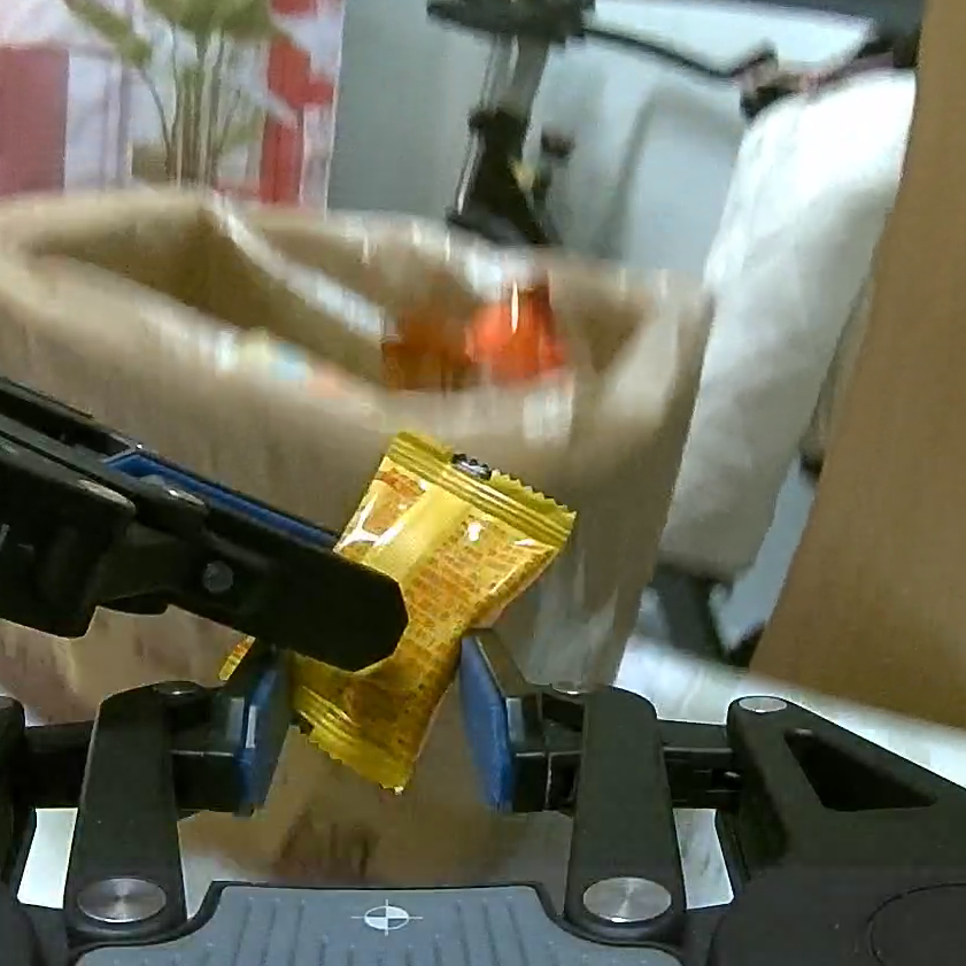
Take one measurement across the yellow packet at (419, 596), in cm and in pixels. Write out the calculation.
True size ≈ 5.5 cm
Endpoints: (329, 753), (492, 470)
Size in pixels = √((492 - 329)² + (753 - 470)²) = 327 px
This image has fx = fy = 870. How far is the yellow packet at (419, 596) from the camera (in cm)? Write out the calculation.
Depth = focal length · true size / size in pixels = 870 · 5.5 / 327 = 14.6 cm
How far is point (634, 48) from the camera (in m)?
1.272
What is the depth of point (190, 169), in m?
1.115
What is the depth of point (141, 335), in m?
0.251
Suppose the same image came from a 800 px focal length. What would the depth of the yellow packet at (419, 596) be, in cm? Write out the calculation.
Depth = focal length · true size / size in pixels = 800 · 5.5 / 327 = 13.5 cm
